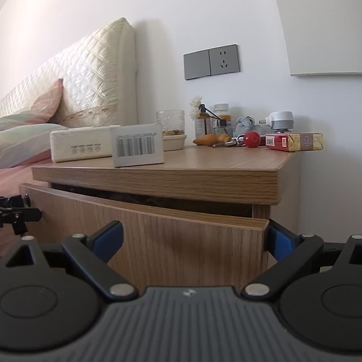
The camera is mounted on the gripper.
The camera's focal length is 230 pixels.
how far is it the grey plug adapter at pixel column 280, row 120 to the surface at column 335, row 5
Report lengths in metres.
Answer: roughly 0.380 m
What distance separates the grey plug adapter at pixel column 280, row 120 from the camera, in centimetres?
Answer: roughly 49.4 cm
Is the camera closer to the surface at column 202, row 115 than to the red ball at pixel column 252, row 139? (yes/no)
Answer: no
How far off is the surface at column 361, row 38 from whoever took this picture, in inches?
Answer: roughly 14.2 in
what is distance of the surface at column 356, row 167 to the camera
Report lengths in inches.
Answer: roughly 18.6 in
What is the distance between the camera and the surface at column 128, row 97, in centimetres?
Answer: roughly 71.8 cm
